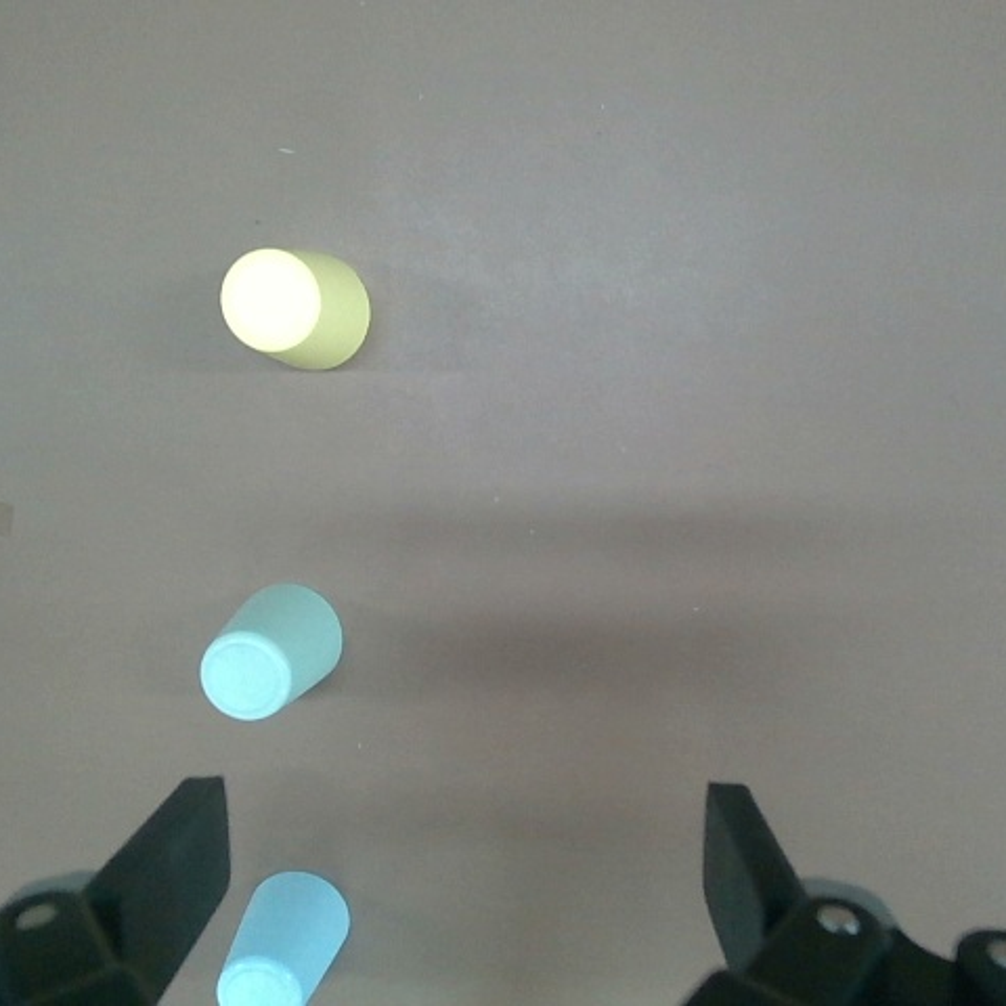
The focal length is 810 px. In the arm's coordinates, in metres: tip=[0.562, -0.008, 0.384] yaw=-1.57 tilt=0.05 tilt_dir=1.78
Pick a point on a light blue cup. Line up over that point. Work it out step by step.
Light blue cup: pixel (279, 648)
Spot straight below the gripper: (535, 522)
Offset right in the image ≈ -0.152 m
Offset up in the image ≈ -0.065 m
Image right, in the arm's axes = (cos(yaw), sin(yaw)) = (cos(-1.57), sin(-1.57)) = (0.001, -1.000)
Image up, in the arm's axes = (-sin(yaw), cos(yaw)) = (1.000, 0.001)
Move = offset right × image right + offset up × image up = -0.152 × (0.001, -1.000) + (-0.065) × (1.000, 0.001) = (-0.065, 0.152) m
Goal = tip + move = (0.562, -0.008) + (-0.065, 0.152) = (0.497, 0.144) m
Distance to move = √((-0.065)² + 0.152²) = 0.165 m
Lined up to begin with (within 0.02 m)? 0.165 ≥ 0.02, so no
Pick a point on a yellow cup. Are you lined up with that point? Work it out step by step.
Yellow cup: pixel (298, 304)
Spot straight below the gripper: (535, 522)
Offset right in the image ≈ -0.129 m
Offset up in the image ≈ 0.135 m
Image right, in the arm's axes = (cos(yaw), sin(yaw)) = (cos(-1.57), sin(-1.57)) = (0.001, -1.000)
Image up, in the arm's axes = (-sin(yaw), cos(yaw)) = (1.000, 0.001)
Move = offset right × image right + offset up × image up = -0.129 × (0.001, -1.000) + 0.135 × (1.000, 0.001) = (0.135, 0.129) m
Goal = tip + move = (0.562, -0.008) + (0.135, 0.129) = (0.697, 0.121) m
Distance to move = √(0.135² + 0.129²) = 0.187 m
Lined up (within 0.02 m)? 0.187 ≥ 0.02, so no
